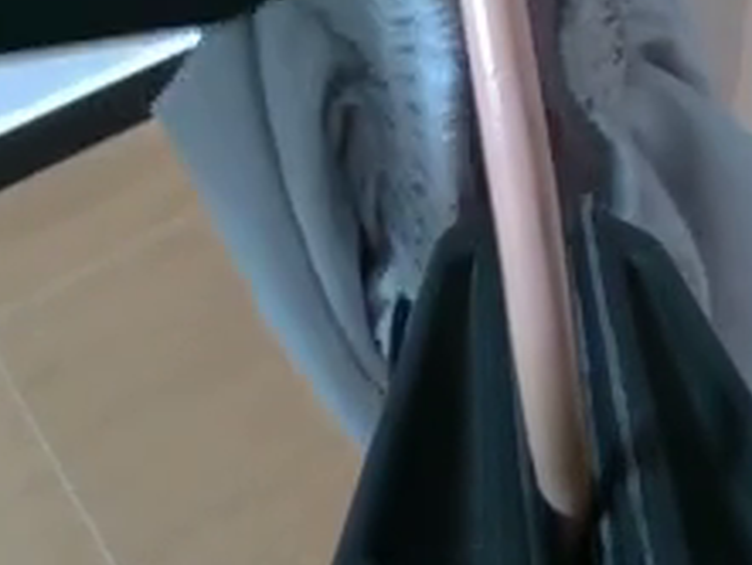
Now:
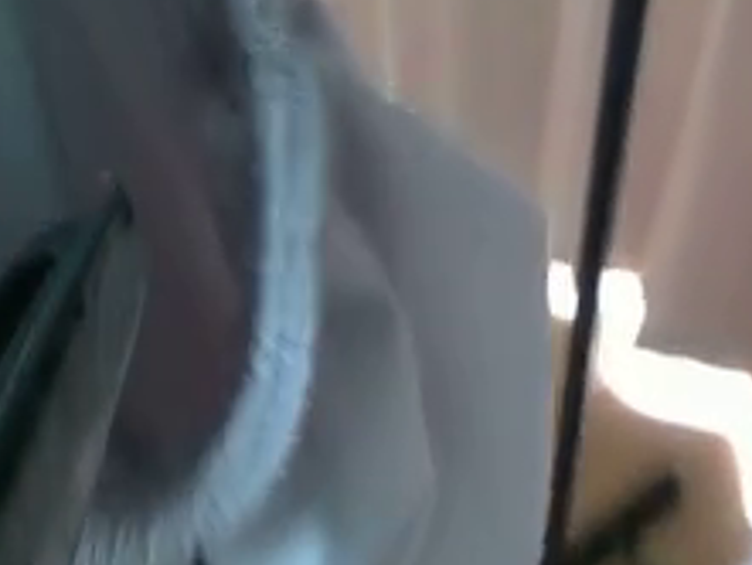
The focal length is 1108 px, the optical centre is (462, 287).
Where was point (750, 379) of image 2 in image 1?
out of view
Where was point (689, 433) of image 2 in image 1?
out of view
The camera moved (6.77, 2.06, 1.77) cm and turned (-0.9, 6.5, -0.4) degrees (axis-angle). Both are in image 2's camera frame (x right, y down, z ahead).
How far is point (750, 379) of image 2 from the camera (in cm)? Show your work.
Same point in image 1: out of view, so can't triangulate
Depth by eye ≈ 115.3 cm
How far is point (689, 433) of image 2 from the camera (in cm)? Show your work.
Same point in image 1: out of view, so can't triangulate
Depth by eye ≈ 118.4 cm
